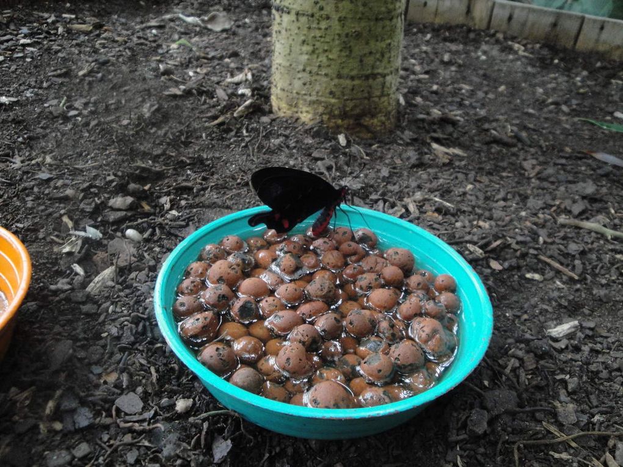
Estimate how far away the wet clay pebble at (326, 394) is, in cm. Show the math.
Endpoints: (303, 398), (354, 398)
Actual size: about 2.5 cm
Size in the image = 354 - 303 = 51 px
Focal length: about 520 px
Distance from the camera = focal length * actual size / size in the image = 520 * 2.5 / 51 = 25.5 cm
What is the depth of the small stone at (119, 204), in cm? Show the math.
Endpoints: (107, 203), (135, 203)
Actual size: about 2.2 cm
Size in the image = 135 - 107 = 28 px
Distance from the camera = focal length * actual size / size in the image = 520 * 2.2 / 28 = 40.9 cm
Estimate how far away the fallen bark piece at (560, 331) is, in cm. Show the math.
Endpoints: (546, 335), (578, 322)
Actual size: about 2.4 cm
Size in the image = sqrt((578 - 546)^2 + (335 - 322)^2) = 35 px
Distance from the camera = focal length * actual size / size in the image = 520 * 2.4 / 35 = 35.7 cm
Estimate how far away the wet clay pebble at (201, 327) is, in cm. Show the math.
Endpoints: (179, 326), (219, 326)
Actual size: about 2.2 cm
Size in the image = 219 - 179 = 40 px
Distance from the camera = focal length * actual size / size in the image = 520 * 2.2 / 40 = 28.6 cm
